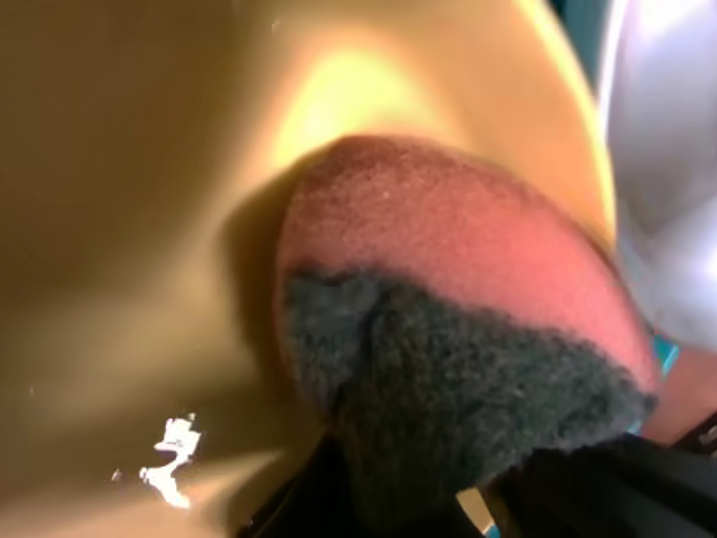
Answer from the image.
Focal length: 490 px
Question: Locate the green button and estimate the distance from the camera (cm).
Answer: no green button in this image

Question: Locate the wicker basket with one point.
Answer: not found

Question: How much distance separates the camera from the point at (398, 69) in cm? Just the number.
Answer: 8

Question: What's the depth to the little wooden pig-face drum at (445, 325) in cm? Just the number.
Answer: no little wooden pig-face drum visible

Question: Where in the image can you see the sponge?
Answer: (457, 254)

